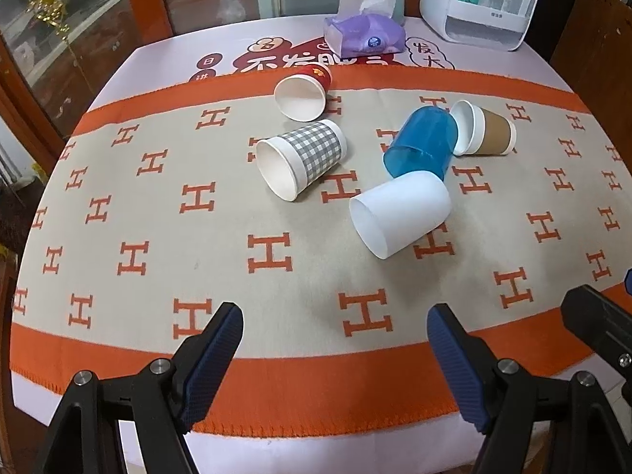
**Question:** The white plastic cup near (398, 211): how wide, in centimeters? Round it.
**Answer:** about 6 cm

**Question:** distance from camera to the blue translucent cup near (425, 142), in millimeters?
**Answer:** about 309 mm

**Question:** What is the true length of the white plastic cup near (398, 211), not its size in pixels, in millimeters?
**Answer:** about 107 mm

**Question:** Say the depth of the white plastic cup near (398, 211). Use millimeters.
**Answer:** about 272 mm

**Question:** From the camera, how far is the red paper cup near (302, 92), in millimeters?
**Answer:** about 374 mm

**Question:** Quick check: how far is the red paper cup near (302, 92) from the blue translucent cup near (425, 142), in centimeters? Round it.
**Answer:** about 18 cm

